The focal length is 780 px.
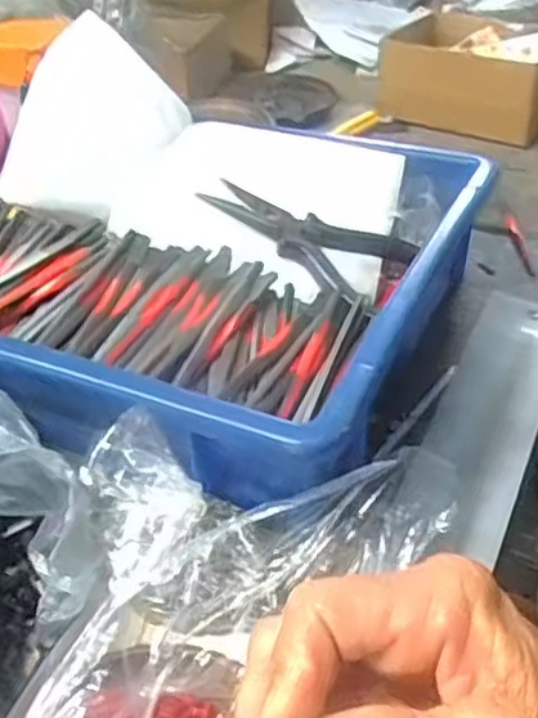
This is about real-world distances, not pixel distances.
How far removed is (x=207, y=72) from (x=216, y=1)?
115 mm

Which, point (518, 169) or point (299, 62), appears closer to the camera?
point (518, 169)

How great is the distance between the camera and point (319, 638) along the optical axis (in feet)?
0.636

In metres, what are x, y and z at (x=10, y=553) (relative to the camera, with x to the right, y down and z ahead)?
(-0.110, 0.084, 0.336)

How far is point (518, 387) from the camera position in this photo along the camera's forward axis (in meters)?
0.416

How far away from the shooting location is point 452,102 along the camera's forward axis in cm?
66.3

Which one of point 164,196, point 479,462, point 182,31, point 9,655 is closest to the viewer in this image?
point 9,655

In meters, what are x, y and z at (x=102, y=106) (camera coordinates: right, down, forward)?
(-0.106, -0.161, 0.502)

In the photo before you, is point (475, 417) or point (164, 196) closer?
point (475, 417)

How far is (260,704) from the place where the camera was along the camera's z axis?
19.6 centimetres

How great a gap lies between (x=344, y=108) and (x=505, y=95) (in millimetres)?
174

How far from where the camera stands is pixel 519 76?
0.615 meters

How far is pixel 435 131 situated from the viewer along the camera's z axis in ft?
2.284

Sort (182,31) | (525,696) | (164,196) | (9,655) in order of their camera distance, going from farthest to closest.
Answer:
(182,31)
(164,196)
(9,655)
(525,696)

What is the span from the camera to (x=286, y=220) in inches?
18.78

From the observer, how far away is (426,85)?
26.17 inches

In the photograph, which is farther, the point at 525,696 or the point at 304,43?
the point at 304,43

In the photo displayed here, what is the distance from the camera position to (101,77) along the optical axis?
49.5 cm

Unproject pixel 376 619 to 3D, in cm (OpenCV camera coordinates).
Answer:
(2.7, 6.6, 19.6)

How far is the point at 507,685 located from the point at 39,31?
1.625ft

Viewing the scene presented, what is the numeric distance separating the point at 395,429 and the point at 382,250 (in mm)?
139

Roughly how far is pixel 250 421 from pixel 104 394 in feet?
0.223
